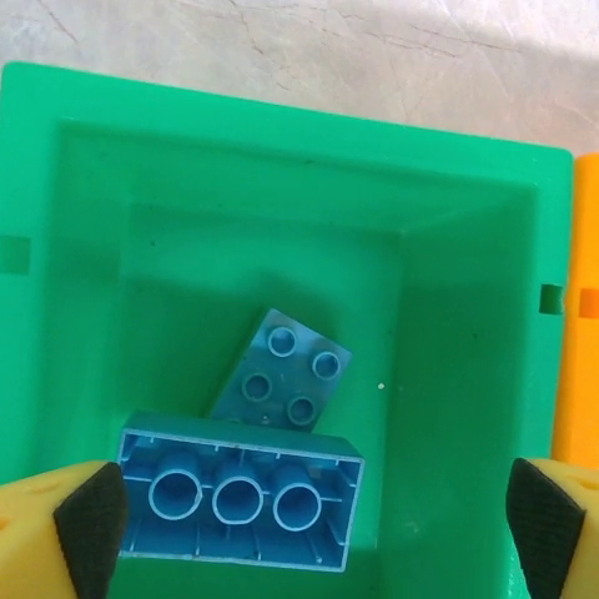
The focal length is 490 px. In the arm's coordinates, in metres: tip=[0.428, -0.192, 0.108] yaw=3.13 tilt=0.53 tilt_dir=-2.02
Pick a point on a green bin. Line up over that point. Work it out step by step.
Green bin: pixel (282, 125)
Spot straight below the gripper: (279, 434)
Gap right in the image ≈ -0.005 m
Gap up in the image ≈ 0.071 m
Image right, in the arm's axes = (cos(yaw), sin(yaw)) = (cos(3.13), sin(3.13)) = (-1.000, 0.012)
Image up, in the arm's axes = (-sin(yaw), cos(yaw)) = (-0.012, -1.000)
Move = gap right × image right + gap up × image up = -0.005 × (-1.000, 0.012) + 0.071 × (-0.012, -1.000) = (0.004, -0.071) m
Goal = tip + move = (0.428, -0.192) + (0.004, -0.071) = (0.432, -0.263) m
Length of the move = √(0.004² + (-0.071)²) = 0.071 m
Lined up to begin with (within 0.02 m)? 0.071 ≥ 0.02, so no
